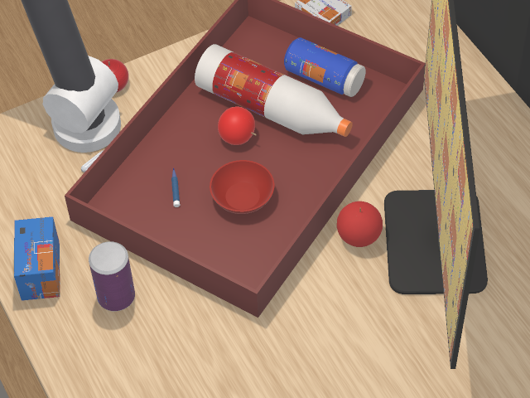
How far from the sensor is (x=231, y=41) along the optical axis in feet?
8.890

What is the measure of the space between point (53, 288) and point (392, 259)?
1.936 feet

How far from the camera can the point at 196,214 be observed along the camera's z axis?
2.456 meters

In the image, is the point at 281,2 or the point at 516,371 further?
the point at 281,2

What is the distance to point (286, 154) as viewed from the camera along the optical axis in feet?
8.312

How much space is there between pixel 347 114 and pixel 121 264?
58.4 cm

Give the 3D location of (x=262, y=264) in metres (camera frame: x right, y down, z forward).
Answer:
(-0.005, 0.114, 2.388)

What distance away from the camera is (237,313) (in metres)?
2.333

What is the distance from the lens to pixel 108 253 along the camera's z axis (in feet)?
7.431

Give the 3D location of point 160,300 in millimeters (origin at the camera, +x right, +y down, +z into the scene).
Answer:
(-181, 175, 2352)

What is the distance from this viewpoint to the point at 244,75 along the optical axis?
2540 millimetres

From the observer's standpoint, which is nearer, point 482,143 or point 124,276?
point 124,276

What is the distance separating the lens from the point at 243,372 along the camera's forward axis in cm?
226.3

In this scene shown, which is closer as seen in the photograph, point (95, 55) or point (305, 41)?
point (305, 41)

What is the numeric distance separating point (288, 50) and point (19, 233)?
63.5 centimetres

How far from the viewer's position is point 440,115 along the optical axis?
2.249m

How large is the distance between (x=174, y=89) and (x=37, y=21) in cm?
35.1
